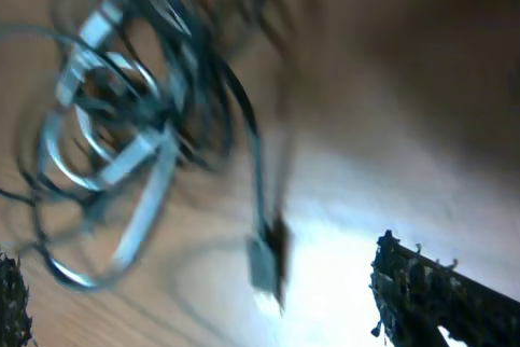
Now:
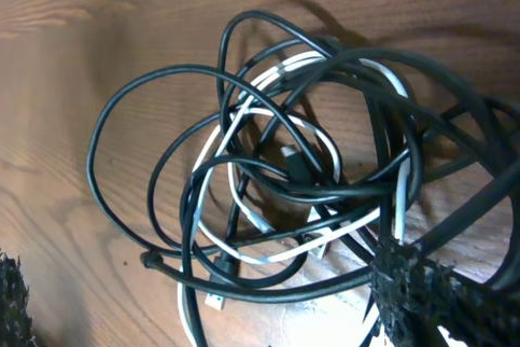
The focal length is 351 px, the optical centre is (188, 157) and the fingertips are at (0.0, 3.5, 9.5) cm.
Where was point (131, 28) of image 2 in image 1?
out of view
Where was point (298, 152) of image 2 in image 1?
[125, 89]
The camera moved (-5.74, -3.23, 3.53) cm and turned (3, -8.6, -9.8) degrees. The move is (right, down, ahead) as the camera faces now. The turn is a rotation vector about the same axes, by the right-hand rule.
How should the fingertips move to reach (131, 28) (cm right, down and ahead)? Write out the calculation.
In image 1: out of view, so can't triangulate
Depth ≈ 31.0 cm
Right of the camera = (x − centre x) × depth / focal length = (131 − 188) × 31.0 / 351 = -5.0 cm
Down from the camera = (y − centre y) × depth / focal length = (28 − 157) × 31.0 / 351 = -11.4 cm
From the fingertips = (right, down, depth) − fingertips = (-5.0, -11.4, 31.0) − (0.0, 3.5, 9.5) = (-5.0, -14.9, 21.5) cm
Is that point where the fingertips would close? no
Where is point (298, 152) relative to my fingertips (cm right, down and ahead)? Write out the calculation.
In image 1: (125, 89)
Lens distortion: small
With the camera's turn undone = (125, 89) rotated by (-3, 8.6, 9.8) degrees = (189, 104)
Disparity in x = 189 − 298 = -109 px
Pixels from centre = 189 − 188 = 1 px
Depth = (focal length × move right − pixels from centre × move ahead) / disparity = (351 × (-5.74) − 1 × 3.53) / (-109) = (-2014.74 − 3.53) / (-109) = -2018.27 / (-109) = 18.5 cm
Right of the camera = (x − centre x) × depth / focal length = (298 − 188) × 18.5 / 351 = 5.8 cm
Down from the camera = (y − centre y) × depth / focal length = (152 − 157) × 18.5 / 351 = -0.3 cm
From the fingertips = (right, down, depth) − fingertips = (5.8, -0.3, 18.5) − (0.0, 3.5, 9.5) = (5.8, -3.8, 9.0) cm
Is that point where the fingertips would close? no
